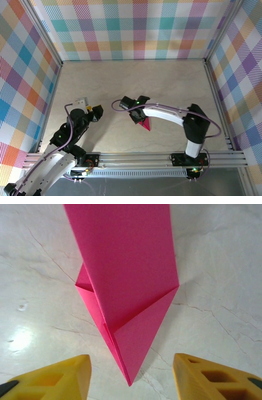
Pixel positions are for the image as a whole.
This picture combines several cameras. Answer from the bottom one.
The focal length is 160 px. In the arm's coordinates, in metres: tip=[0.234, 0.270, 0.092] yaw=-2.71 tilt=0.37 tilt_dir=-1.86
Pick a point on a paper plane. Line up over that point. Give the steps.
Paper plane: pixel (127, 285)
Spot straight below the gripper: (117, 334)
Error right in the image ≈ 0.009 m
Error up in the image ≈ 0.041 m
Image right, in the arm's axes = (cos(yaw), sin(yaw)) = (cos(-2.71), sin(-2.71)) = (-0.908, -0.418)
Image up, in the arm's axes = (-sin(yaw), cos(yaw)) = (0.418, -0.908)
Move = error right * image right + error up * image up = 0.009 * (-0.908, -0.418) + 0.041 * (0.418, -0.908) = (0.009, -0.041) m
Goal = tip + move = (0.234, 0.270) + (0.009, -0.041) = (0.243, 0.229) m
Distance to move = sqrt(0.009^2 + (-0.041)^2) = 0.042 m
Lined up before moving (within 0.02 m)? 0.042 >= 0.02, so no
